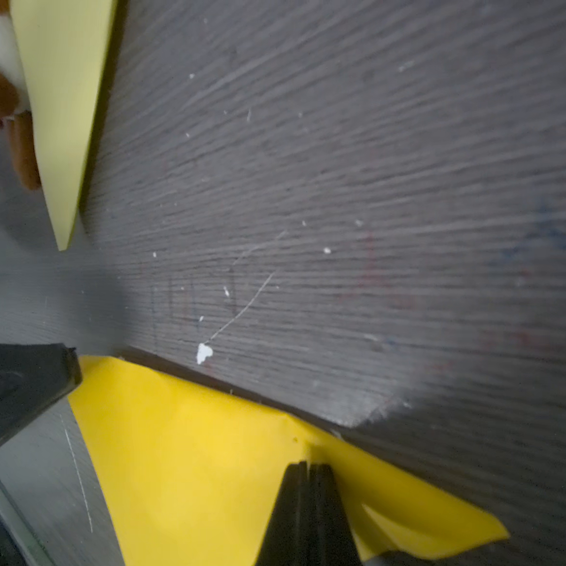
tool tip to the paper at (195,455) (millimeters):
59
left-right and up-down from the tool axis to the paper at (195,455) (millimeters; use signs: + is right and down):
(-48, 22)
